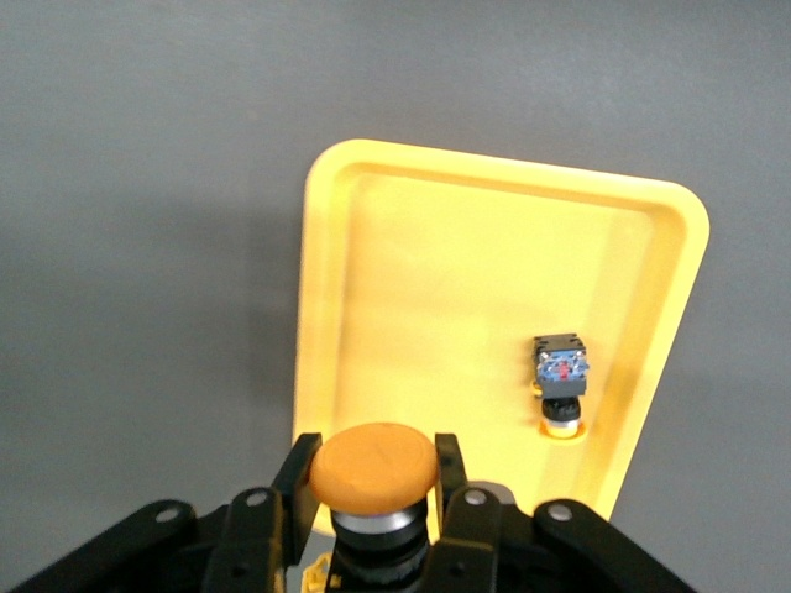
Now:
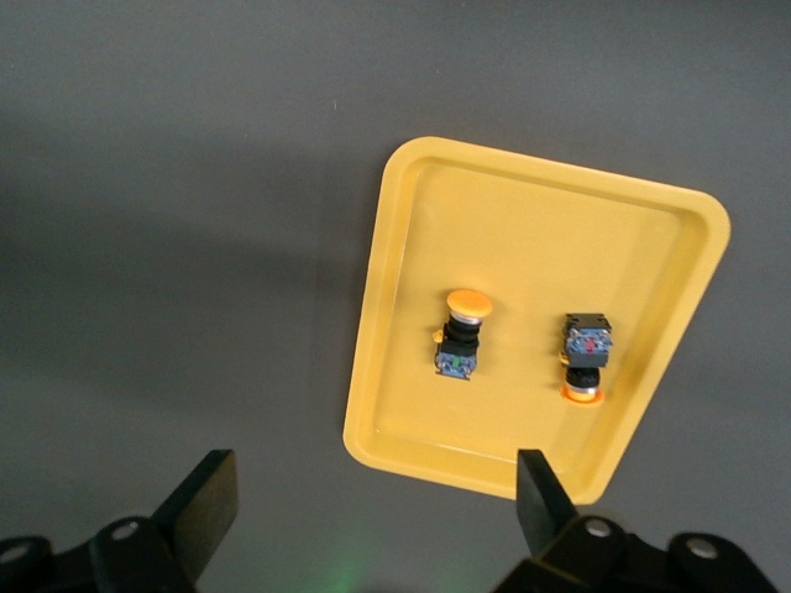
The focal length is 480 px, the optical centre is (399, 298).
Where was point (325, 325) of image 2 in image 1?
[262, 370]
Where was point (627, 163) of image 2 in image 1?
[585, 159]
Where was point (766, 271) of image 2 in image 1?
[755, 271]
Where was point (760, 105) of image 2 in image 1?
[725, 85]
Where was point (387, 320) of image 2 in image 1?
[331, 359]
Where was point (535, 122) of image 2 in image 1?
[478, 119]
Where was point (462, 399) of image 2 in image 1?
hidden
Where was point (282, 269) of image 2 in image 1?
[207, 308]
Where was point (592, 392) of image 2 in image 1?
[574, 425]
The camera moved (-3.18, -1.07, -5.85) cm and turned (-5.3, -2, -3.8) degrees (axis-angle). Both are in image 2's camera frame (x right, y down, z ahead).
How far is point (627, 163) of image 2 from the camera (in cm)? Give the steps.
In image 1: (585, 159)
Lens distortion: small
Corrected for the turn = (585, 159) rotated by (5.3, 2, 3.8) degrees = (621, 121)
Shift in y = 121 - 163 = -42 px
Pixels from centre = 121 - 298 = -177 px
Depth = (focal length * move down - pixels from centre * move ahead) / shift = (480 * (-1.07) - (-177) * (-5.85)) / (-42) = (-513.6 - 1035.45) / (-42) = -1549.05 / (-42) = 36.9 cm
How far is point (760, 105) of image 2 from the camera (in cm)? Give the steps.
In image 1: (725, 85)
Lens distortion: small
Corrected for the turn = (725, 85) rotated by (5.3, 2, 3.8) degrees = (782, 48)
Shift in y = 48 - 105 = -57 px
Pixels from centre = 48 - 298 = -250 px
Depth = (focal length * move down - pixels from centre * move ahead) / shift = (480 * (-1.07) - (-250) * (-5.85)) / (-57) = (-513.6 - 1462.5) / (-57) = -1976.1 / (-57) = 34.7 cm
